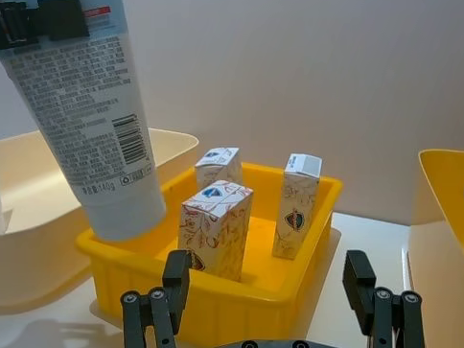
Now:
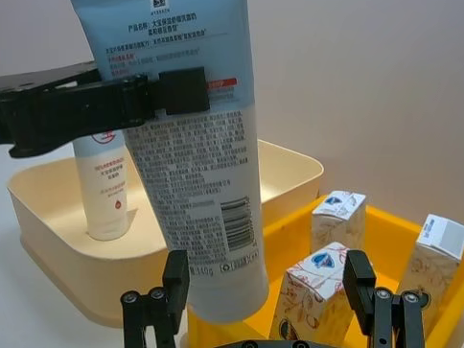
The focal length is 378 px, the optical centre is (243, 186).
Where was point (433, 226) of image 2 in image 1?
[296, 160]
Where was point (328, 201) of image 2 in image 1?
[207, 156]
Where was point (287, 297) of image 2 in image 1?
[186, 228]
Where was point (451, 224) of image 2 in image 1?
[308, 157]
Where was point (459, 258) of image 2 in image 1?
[318, 178]
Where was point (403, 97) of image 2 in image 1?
[255, 65]
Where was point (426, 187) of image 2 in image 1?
[286, 140]
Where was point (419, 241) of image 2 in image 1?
[287, 170]
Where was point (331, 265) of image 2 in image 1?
[219, 194]
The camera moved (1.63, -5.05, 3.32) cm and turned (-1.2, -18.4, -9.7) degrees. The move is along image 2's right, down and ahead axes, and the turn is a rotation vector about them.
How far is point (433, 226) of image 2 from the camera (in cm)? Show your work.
Same point in image 1: (296, 160)
Lens distortion: small
Without the rotation = (296, 160) rotated by (1.2, 18.4, 9.7) degrees = (435, 170)
Disparity in y = 170 - 226 = -56 px
Pixels from centre = 170 - 186 = -16 px
Depth = (focal length * move down - pixels from centre * move ahead) / disparity = (378 * (-5.05) - (-16) * 3.32) / (-56) = (-1908.9 - (-53.12)) / (-56) = -1855.78 / (-56) = 33.1 cm
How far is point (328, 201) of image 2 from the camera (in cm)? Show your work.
Same point in image 1: (207, 156)
Lens distortion: small
Without the rotation = (207, 156) rotated by (1.2, 18.4, 9.7) degrees = (336, 152)
Disparity in y = 152 - 201 = -49 px
Pixels from centre = 152 - 186 = -34 px
Depth = (focal length * move down - pixels from centre * move ahead) / disparity = (378 * (-5.05) - (-34) * 3.32) / (-49) = (-1908.9 - (-112.88)) / (-49) = -1796.02 / (-49) = 36.7 cm
